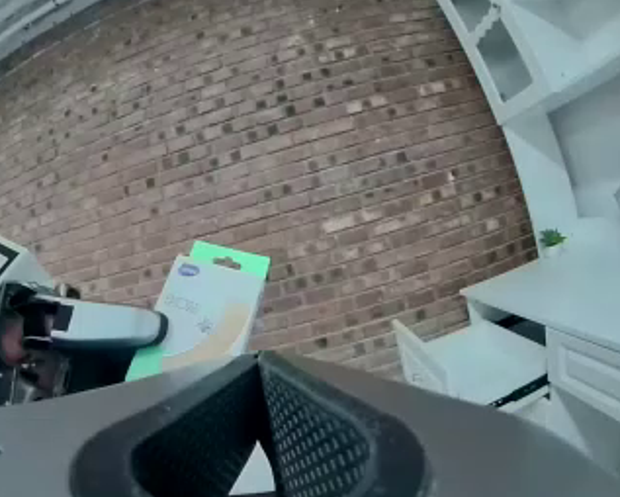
distance from camera to the point at (390, 69)? (in centimetres) Leave out the unit.

105.5

is the camera less than 300 centimeters away from the point at (362, 233)

Yes.

dist the point at (128, 402) to the point at (51, 92)? (in centimetres) Leave out the unit.

168.3

